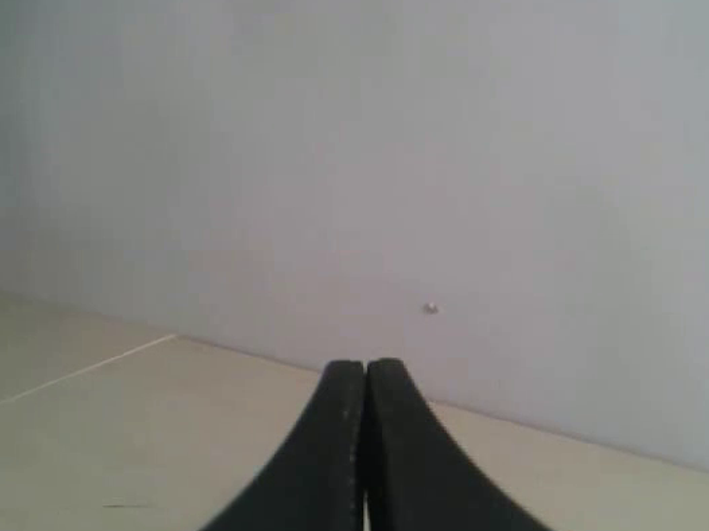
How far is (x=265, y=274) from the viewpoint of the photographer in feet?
3.064

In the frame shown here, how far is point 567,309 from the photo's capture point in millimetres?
699

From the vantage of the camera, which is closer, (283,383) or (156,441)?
(156,441)

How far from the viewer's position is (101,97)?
1002 millimetres

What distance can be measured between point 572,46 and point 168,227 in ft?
2.127

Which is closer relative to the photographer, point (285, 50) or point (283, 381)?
point (285, 50)

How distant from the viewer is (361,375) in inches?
4.34

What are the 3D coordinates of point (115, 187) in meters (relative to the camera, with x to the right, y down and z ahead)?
(-0.379, -0.124, 1.050)

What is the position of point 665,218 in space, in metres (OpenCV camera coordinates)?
(0.289, -0.044, 0.618)

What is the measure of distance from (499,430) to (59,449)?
0.496 metres

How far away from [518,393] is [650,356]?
6.11 inches

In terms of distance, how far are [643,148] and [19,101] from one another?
3.226 ft

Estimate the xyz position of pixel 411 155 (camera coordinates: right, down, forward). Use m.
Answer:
(0.064, -0.125, 0.747)

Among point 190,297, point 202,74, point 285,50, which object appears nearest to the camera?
point 285,50

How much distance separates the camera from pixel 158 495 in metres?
0.677

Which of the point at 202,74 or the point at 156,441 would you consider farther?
the point at 202,74

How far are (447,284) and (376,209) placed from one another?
12.4cm

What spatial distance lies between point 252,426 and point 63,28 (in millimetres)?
668

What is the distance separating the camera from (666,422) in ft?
2.224

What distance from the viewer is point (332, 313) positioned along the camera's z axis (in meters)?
0.888

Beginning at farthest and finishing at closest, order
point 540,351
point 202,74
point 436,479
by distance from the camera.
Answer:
point 202,74 → point 540,351 → point 436,479

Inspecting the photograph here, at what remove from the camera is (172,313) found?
1074 millimetres

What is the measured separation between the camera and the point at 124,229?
42.14 inches
